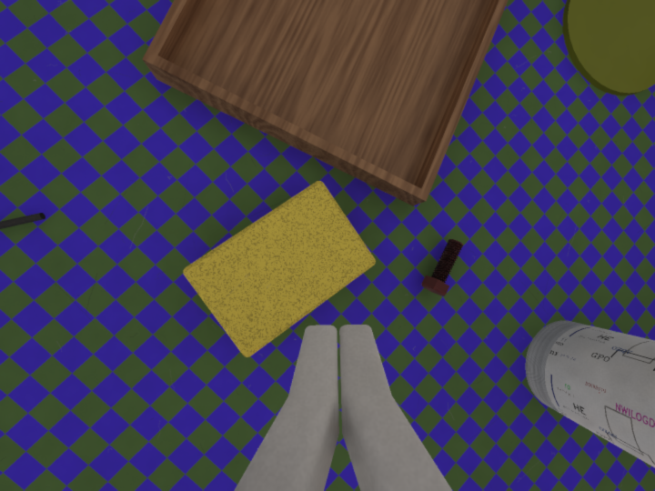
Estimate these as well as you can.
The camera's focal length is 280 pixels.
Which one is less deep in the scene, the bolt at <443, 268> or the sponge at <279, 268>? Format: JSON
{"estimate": "sponge"}

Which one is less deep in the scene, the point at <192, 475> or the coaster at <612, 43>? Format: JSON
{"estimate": "point at <192, 475>"}

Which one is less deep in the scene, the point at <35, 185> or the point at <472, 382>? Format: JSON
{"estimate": "point at <35, 185>"}

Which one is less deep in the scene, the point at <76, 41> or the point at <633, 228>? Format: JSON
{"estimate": "point at <76, 41>"}

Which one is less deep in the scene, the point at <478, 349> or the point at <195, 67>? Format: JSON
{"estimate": "point at <195, 67>"}

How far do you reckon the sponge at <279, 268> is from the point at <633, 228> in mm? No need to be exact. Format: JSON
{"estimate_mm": 273}

